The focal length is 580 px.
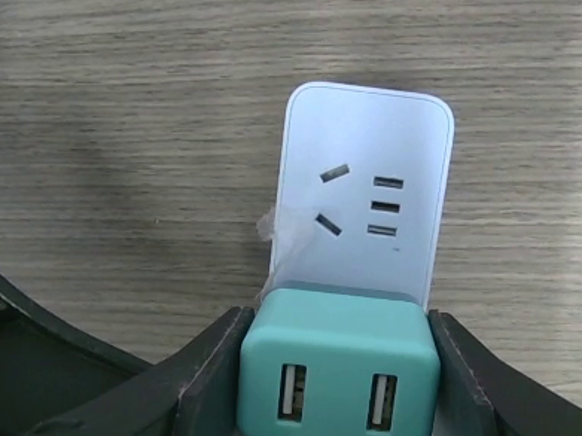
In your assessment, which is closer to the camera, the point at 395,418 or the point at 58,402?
the point at 395,418

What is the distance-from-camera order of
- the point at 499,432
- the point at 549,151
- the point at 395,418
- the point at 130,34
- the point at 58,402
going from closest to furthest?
the point at 499,432 → the point at 395,418 → the point at 58,402 → the point at 549,151 → the point at 130,34

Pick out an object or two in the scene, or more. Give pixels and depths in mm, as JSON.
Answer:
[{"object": "pale blue socket strip", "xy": [369, 162], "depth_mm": 152}, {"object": "teal plug", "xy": [338, 372], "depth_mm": 112}]

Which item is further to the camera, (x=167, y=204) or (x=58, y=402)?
(x=167, y=204)

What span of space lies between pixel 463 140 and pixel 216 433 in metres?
0.113

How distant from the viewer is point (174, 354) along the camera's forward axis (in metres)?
0.110

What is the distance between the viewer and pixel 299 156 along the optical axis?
15.5 cm

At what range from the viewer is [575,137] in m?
0.163

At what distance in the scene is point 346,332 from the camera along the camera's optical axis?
11.5cm

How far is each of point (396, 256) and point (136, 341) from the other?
104 millimetres

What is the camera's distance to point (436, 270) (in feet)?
0.582

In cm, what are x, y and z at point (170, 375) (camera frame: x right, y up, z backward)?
(-2.0, -2.7, -9.9)

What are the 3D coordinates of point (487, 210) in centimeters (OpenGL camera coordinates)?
(5.9, 0.2, -17.2)

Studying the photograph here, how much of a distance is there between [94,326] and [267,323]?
0.374ft

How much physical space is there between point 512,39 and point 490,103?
0.019 metres

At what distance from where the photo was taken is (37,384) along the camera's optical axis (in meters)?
0.138

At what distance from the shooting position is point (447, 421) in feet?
0.373

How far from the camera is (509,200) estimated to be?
170 millimetres
